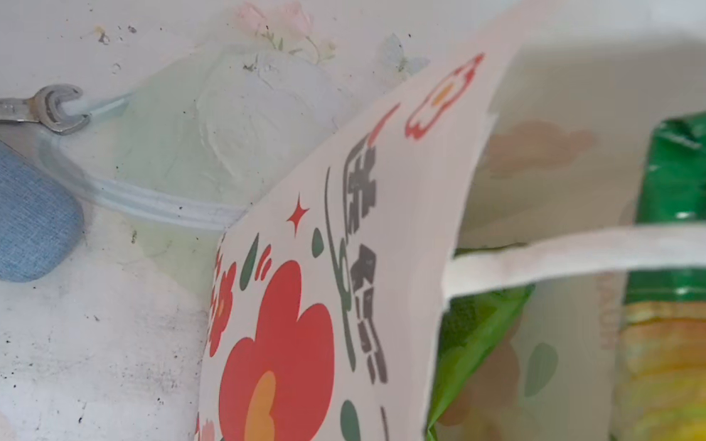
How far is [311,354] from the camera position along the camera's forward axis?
125 millimetres

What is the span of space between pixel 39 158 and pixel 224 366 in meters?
0.211

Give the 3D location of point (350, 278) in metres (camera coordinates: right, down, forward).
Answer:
(0.000, 0.013, 0.112)

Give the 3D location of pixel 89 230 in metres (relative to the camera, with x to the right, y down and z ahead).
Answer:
(-0.164, 0.008, 0.319)

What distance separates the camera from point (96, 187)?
1.078ft

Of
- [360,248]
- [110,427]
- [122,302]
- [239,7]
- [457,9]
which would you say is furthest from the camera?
[457,9]

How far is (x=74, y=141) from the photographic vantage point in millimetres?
335

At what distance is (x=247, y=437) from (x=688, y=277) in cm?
13.5

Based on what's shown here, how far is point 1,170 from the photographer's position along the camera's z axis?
0.933 ft

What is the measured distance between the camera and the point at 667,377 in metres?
0.073

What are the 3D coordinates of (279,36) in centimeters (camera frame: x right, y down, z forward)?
(-5.6, -13.4, 40.4)

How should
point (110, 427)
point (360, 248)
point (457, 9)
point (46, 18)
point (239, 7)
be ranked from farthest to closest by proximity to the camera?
point (457, 9) → point (239, 7) → point (46, 18) → point (110, 427) → point (360, 248)

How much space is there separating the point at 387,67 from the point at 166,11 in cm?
17.4

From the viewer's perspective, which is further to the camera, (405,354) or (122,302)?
(122,302)

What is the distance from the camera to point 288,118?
383mm

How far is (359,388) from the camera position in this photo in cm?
9.9

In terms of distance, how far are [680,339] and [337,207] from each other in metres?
0.082

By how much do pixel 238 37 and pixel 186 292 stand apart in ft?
0.623

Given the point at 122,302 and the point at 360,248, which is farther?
the point at 122,302

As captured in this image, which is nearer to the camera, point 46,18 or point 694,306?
point 694,306

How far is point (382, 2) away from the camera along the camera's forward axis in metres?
0.447

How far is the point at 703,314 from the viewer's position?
0.228 feet

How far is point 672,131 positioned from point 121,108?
1.137 ft
